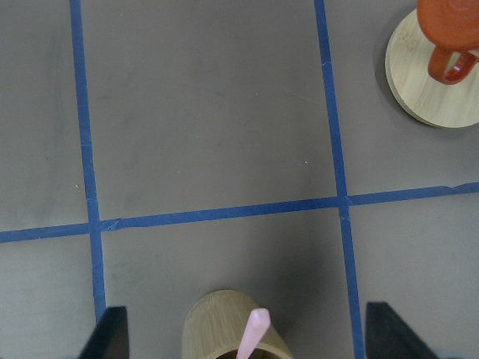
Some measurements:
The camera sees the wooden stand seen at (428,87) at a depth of 37.6 cm.
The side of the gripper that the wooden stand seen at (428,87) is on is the right.
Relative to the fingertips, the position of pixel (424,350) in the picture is lower.
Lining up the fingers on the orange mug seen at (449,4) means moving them 13.6 cm to the right and 15.3 cm up.
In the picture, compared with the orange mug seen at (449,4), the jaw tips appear lower.
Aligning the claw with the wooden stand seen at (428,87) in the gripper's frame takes 19.2 cm to the right and 11.4 cm up.
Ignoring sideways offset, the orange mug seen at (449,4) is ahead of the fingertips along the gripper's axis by 10.4 cm.
